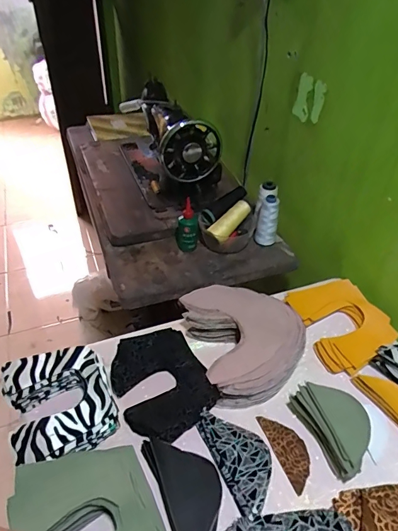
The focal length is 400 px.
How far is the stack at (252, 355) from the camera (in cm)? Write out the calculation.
Endpoints: (187, 333), (305, 333)
Physical span ≈ 19.2 cm
Span in pixels = 305 - 187 = 118 px
Distance from the camera = focal length · physical span / span in pixels = 400 · 19.2 / 118 = 65.1 cm
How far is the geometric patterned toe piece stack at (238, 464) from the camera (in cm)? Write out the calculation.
Endpoints: (206, 411), (258, 514)
Physical span ≈ 15.2 cm
Span in pixels = √((258 - 206)² + (514 - 411)²) = 115 px
Distance from the camera = focal length · physical span / span in pixels = 400 · 15.2 / 115 = 52.9 cm
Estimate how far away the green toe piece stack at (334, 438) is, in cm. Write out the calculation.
Endpoints: (299, 385), (359, 472)
Physical span ≈ 14.5 cm
Span in pixels = √((359 - 299)² + (472 - 385)²) = 106 px
Distance from the camera = focal length · physical span / span in pixels = 400 · 14.5 / 106 = 54.7 cm
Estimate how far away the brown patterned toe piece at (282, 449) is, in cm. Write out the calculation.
Endpoints: (259, 416), (301, 494)
Physical span ≈ 12.1 cm
Span in pixels = √((301 - 259)² + (494 - 416)²) = 89 px
Distance from the camera = focal length · physical span / span in pixels = 400 · 12.1 / 89 = 54.4 cm
